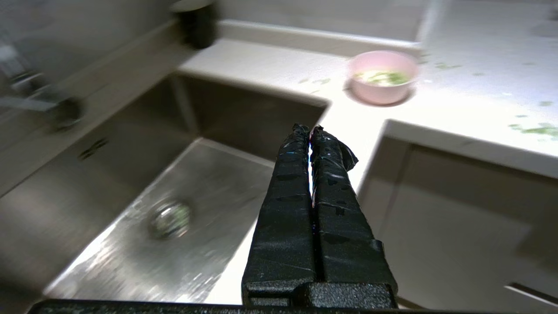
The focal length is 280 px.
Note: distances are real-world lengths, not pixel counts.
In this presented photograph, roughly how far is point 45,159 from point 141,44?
35.9cm

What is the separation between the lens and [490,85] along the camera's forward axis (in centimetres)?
51.6

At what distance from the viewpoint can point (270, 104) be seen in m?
0.564

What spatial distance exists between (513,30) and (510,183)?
0.434 metres

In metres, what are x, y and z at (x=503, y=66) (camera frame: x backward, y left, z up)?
(-0.553, -0.436, 0.186)

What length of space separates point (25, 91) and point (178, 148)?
32.7 centimetres

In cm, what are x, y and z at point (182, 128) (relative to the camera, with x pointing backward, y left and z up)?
(-72.3, 25.2, 8.5)

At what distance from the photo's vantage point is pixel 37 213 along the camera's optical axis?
486mm

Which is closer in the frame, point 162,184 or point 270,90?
point 270,90

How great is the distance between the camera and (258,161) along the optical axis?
710mm

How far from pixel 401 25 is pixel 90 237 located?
29.65 inches

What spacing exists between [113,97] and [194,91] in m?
0.166

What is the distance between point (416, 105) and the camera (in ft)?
1.614

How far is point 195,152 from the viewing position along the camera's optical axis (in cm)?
75.1

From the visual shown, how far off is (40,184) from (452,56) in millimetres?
825

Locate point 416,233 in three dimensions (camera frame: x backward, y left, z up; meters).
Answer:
(-0.638, -0.307, -0.163)

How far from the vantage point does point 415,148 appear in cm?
47.9

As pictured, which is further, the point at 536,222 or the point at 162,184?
the point at 162,184

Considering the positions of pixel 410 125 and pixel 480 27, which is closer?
pixel 410 125

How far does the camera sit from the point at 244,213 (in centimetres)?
63.0

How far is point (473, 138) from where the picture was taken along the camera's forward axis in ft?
1.414
